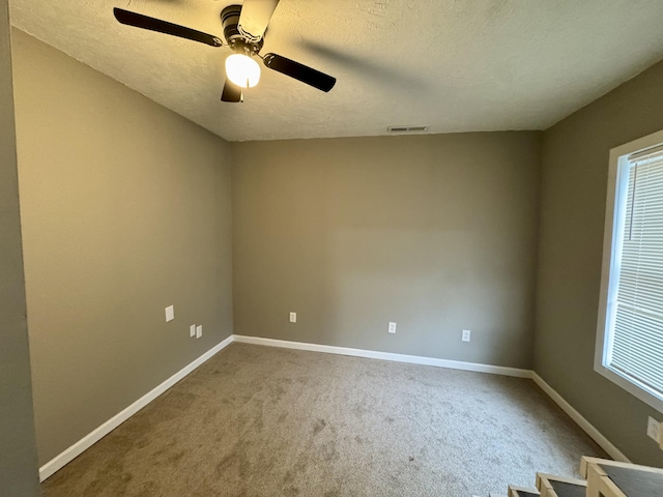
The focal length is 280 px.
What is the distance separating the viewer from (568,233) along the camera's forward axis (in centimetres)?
233

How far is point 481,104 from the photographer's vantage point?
2.21 metres

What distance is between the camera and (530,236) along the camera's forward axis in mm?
2773

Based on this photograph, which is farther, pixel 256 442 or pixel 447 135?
pixel 447 135

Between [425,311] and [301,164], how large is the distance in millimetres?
2138

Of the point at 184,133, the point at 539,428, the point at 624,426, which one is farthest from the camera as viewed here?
the point at 184,133

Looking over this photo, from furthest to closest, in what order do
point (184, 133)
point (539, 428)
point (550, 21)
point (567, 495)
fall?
point (184, 133) → point (539, 428) → point (550, 21) → point (567, 495)

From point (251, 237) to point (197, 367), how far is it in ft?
4.92

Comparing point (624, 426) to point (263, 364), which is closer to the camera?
point (624, 426)

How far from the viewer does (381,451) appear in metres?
1.87

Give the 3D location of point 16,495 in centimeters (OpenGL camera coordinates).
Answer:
(-59, -46, -53)

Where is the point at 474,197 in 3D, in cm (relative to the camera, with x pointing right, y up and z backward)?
(147, 52, -286)

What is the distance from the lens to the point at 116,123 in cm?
198

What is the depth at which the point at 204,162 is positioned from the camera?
2896mm

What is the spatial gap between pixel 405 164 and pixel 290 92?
4.73 ft

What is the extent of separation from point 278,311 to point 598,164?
3.22 metres

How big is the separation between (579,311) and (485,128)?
1805 mm

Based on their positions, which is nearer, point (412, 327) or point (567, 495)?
point (567, 495)

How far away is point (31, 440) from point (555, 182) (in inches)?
133

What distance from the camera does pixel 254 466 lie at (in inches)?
67.9

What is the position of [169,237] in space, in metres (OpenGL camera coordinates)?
(-1.44, 0.10, -2.48)

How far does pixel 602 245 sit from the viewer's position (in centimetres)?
198

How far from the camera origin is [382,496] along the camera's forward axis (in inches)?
61.6
